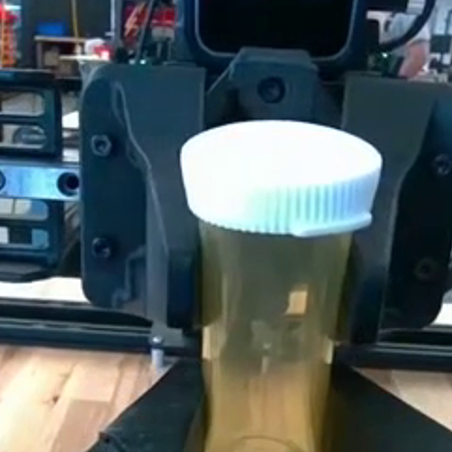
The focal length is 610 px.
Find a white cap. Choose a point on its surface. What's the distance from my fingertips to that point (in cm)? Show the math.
Where the fingertips would meet: at (272, 392), depth ≈ 11.0 cm
White cap: at (280, 177), depth ≈ 7.9 cm
Forward = object depth - fingertip depth = 7.9 - 11.0 = -3.1 cm
Right of the fingertips ≈ -0.2 cm
Down from the fingertips ≈ -3.3 cm
Total distance = √(forward² + right² + down²) = √((-3.1)² + (-0.2)² + (-3.3)²) = 4.5 cm
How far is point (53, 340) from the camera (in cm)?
61.5
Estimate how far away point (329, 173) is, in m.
0.080
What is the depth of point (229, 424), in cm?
9.5
